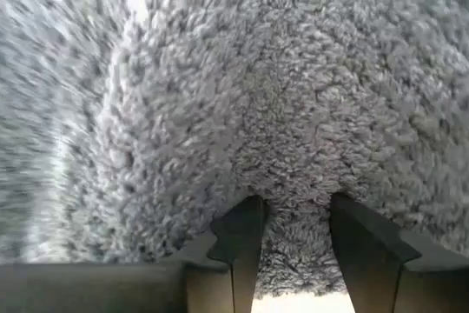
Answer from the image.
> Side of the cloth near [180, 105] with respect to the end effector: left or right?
left
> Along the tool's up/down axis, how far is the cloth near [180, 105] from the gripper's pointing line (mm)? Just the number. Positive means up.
39
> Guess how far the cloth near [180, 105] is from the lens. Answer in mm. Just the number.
100
